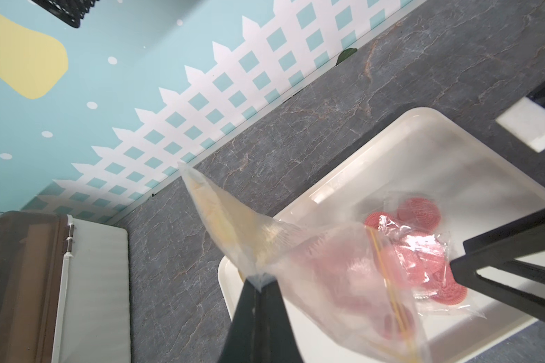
Can you see if the white tray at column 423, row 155 is left of the fingertips? Answer: no
